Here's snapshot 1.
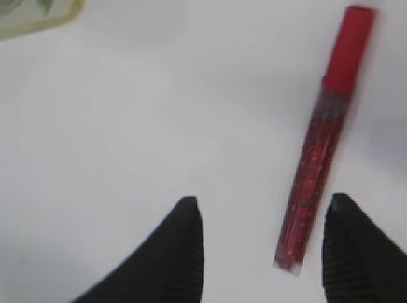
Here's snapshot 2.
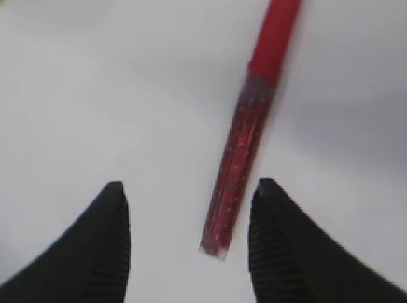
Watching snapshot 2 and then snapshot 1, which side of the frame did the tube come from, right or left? left
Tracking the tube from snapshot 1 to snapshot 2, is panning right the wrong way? yes
